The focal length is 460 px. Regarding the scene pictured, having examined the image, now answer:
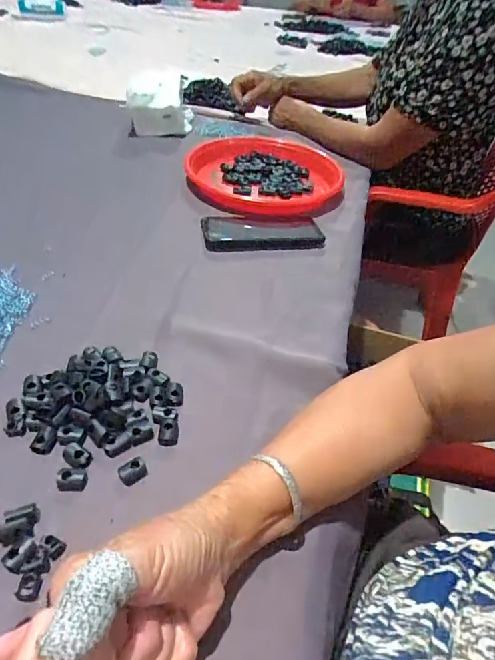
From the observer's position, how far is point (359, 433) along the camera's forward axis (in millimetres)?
327

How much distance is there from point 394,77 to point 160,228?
61.5 cm

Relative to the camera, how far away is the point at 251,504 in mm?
288

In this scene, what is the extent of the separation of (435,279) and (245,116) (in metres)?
0.558

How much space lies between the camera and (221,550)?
26.8cm

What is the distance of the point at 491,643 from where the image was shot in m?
0.240

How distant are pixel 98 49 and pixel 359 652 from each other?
147.8cm

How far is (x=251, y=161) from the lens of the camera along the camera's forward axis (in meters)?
0.785

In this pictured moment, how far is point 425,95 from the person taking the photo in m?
0.716

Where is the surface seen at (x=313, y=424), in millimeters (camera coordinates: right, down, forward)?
(49, 69, 334)

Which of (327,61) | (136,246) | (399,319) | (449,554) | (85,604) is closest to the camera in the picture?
(85,604)

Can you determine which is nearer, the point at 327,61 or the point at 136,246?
the point at 136,246

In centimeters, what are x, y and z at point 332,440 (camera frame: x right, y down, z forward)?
(6.0, 7.7, 32.1)

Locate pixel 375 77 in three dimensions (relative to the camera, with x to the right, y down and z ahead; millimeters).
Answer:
(278, -549, 970)

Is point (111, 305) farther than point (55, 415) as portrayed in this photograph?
Yes

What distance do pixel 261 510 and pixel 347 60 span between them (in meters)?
1.799

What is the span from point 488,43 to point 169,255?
2.664ft

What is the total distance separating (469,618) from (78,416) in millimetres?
303

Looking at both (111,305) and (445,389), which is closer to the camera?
(445,389)

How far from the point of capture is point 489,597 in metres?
0.263

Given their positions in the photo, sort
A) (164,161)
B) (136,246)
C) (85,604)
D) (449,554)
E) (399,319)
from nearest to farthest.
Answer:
1. (85,604)
2. (449,554)
3. (164,161)
4. (136,246)
5. (399,319)

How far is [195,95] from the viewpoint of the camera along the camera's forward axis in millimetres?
1059

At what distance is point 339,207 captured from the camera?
0.718 metres
